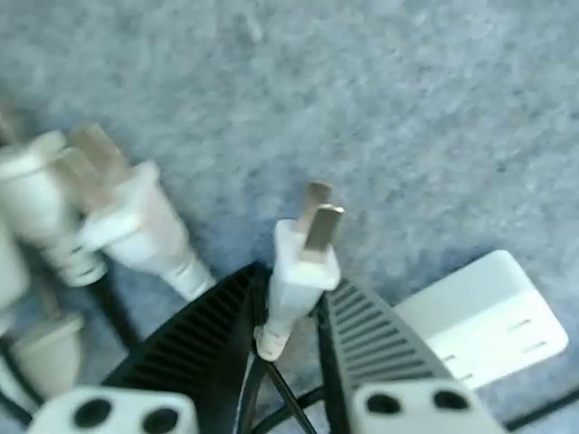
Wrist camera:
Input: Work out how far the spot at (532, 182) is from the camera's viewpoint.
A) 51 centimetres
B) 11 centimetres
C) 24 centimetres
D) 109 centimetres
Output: B) 11 centimetres
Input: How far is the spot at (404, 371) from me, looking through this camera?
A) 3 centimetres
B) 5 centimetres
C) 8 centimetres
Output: C) 8 centimetres
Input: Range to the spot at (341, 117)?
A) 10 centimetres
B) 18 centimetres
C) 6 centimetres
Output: A) 10 centimetres
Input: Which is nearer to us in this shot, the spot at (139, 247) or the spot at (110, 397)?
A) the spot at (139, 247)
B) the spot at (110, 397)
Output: B) the spot at (110, 397)
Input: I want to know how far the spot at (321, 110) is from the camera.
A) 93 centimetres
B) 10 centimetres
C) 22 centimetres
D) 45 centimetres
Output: B) 10 centimetres
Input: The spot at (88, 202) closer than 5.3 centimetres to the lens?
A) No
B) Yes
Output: A) No
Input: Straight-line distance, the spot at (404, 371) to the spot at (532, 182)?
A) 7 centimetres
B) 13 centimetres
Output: A) 7 centimetres
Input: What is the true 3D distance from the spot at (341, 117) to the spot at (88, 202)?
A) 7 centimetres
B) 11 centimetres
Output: A) 7 centimetres
